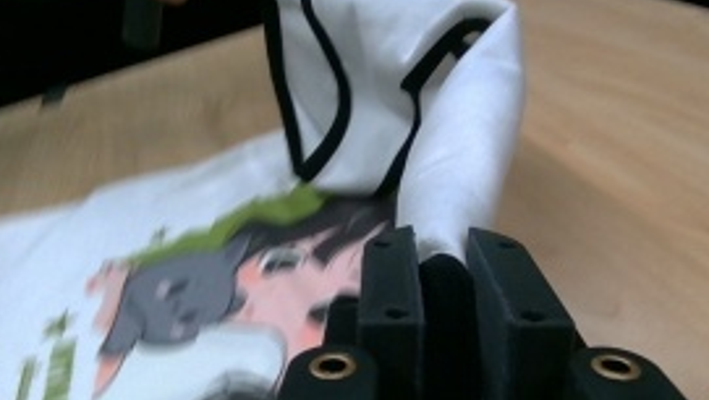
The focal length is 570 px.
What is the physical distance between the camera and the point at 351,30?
0.889ft

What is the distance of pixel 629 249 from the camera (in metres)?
0.234

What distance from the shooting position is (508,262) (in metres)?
0.087

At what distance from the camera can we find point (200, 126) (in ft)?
1.460

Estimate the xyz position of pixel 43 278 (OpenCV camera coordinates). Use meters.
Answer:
(-0.170, 0.043, 0.317)

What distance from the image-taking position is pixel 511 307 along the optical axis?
0.239ft

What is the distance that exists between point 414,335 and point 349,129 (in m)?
0.227

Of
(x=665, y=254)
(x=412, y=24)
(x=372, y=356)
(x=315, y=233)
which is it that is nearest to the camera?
(x=372, y=356)

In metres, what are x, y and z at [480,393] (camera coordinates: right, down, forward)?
(0.019, 0.029, 0.082)

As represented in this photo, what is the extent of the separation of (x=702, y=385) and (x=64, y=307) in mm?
283

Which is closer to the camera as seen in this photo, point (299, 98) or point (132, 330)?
point (132, 330)

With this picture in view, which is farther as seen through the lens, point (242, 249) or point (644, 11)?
point (644, 11)

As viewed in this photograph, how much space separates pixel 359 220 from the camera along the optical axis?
29.0 centimetres

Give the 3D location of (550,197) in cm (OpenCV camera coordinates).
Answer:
(9.7, -0.1, 27.7)

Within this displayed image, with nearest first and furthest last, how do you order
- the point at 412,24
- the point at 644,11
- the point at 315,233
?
1. the point at 412,24
2. the point at 315,233
3. the point at 644,11

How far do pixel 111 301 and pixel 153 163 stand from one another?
0.149m

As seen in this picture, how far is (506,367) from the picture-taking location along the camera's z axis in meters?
0.071

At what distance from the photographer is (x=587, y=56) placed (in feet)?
1.314

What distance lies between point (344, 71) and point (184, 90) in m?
0.285

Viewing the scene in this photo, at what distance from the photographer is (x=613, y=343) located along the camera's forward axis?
0.648 feet

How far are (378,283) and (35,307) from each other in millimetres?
274

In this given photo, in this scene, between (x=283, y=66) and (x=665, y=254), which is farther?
(x=283, y=66)

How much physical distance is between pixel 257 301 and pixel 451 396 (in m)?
0.185
